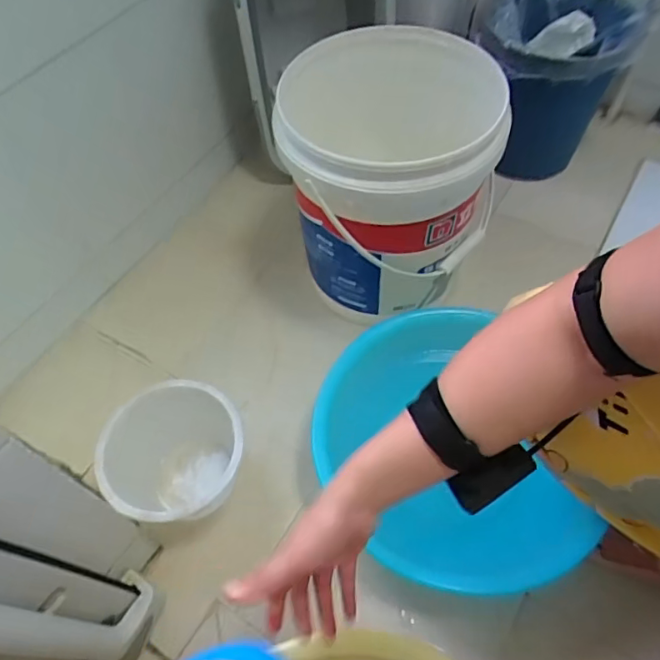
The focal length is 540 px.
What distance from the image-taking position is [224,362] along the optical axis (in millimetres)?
995

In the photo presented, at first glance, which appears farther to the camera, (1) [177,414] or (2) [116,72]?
(2) [116,72]

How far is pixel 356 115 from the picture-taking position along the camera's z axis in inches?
34.03

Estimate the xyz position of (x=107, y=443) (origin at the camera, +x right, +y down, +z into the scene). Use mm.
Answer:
(-295, 151, 715)

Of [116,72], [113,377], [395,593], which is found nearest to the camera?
[395,593]

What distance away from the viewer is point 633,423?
41.7cm

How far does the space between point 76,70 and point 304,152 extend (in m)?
0.801

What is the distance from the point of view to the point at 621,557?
67.4cm

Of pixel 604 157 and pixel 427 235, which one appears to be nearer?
pixel 427 235

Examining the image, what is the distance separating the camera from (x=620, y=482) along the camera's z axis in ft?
1.441

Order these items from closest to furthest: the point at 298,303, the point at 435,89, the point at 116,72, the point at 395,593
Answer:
1. the point at 395,593
2. the point at 435,89
3. the point at 298,303
4. the point at 116,72

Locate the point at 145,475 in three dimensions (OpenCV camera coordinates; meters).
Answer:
(-0.258, 0.203, 0.754)

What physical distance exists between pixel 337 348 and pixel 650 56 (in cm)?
84.8

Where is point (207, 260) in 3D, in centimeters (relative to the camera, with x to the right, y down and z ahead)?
(-22.2, -12.6, 98.0)

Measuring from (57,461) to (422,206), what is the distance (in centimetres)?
65.2

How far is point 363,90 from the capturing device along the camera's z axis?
0.816 meters

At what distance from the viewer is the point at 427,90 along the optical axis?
0.823m

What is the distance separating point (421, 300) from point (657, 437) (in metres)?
0.502

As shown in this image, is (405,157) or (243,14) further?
(405,157)

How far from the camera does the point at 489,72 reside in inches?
31.88

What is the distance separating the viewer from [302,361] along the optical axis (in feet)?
3.351

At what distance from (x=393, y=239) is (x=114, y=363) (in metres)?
0.524

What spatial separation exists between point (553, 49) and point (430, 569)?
3.093 feet
